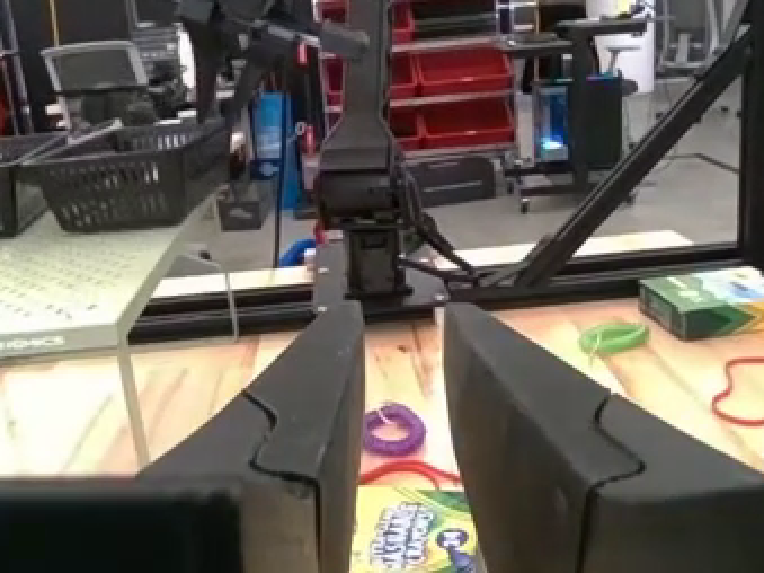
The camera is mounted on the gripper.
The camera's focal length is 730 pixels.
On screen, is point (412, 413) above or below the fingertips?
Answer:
Below
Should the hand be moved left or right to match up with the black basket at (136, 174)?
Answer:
Left
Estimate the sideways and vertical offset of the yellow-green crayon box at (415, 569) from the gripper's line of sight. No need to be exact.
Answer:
Right by 2 centimeters / down by 22 centimeters
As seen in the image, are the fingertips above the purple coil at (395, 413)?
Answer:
Yes
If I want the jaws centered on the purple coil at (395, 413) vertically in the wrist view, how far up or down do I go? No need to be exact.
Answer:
Down by 25 centimeters
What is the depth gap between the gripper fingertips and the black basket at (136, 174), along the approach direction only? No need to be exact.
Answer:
36 centimeters
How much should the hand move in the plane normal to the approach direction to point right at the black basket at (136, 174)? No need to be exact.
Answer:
Left by 14 centimeters / down by 8 centimeters
